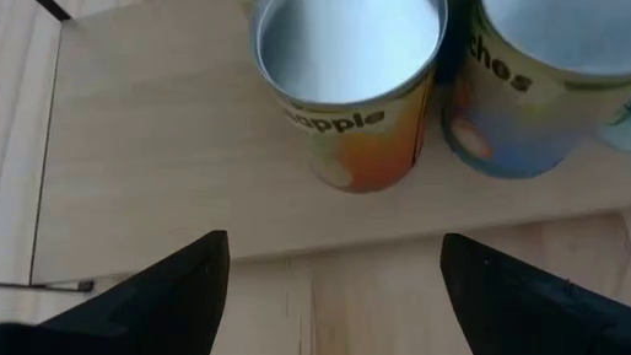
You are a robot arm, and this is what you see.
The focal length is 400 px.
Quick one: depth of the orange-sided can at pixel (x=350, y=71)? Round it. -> 13 cm from the camera.
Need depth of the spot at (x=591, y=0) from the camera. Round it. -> Depth: 13 cm.
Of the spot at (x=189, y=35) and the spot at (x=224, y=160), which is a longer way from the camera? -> It's the spot at (x=189, y=35).
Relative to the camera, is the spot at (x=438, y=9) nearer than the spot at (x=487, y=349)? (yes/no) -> no
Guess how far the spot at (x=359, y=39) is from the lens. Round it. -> That's 13 cm.
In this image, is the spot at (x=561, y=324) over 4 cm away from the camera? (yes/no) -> yes
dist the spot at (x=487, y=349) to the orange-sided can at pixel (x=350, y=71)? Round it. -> I get 9 cm.
